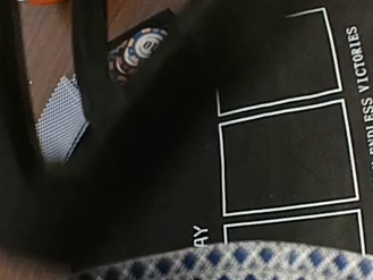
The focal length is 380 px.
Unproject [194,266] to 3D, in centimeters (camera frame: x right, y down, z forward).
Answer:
(0.1, 1.9, 5.6)

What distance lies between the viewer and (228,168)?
278 mm

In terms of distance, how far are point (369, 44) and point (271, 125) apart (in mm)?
94

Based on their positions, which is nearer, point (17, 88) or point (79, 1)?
point (17, 88)

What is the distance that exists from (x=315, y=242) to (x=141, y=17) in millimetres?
268

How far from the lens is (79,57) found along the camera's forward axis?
0.12 meters

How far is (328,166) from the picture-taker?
24.3cm

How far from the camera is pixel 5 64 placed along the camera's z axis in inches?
1.52

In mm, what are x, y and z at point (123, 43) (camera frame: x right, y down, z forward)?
(-59, -88, 341)

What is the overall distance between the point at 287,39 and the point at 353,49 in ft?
0.17

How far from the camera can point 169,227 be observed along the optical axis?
28.7 centimetres

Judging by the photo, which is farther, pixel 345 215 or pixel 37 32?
pixel 37 32

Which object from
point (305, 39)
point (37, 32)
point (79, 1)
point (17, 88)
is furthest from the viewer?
point (37, 32)

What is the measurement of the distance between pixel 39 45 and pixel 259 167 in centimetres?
32.5

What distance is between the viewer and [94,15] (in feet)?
0.39

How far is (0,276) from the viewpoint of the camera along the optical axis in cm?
38.1

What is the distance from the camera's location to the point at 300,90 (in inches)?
10.47

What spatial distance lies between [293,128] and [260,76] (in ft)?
0.17

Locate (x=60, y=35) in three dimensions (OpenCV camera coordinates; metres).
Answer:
(-0.151, -0.124, 0.429)

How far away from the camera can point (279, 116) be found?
26.9cm

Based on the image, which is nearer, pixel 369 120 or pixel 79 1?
pixel 79 1

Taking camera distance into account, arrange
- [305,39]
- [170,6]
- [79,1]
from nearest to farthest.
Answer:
[79,1] < [305,39] < [170,6]

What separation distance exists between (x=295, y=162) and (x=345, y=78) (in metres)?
0.07
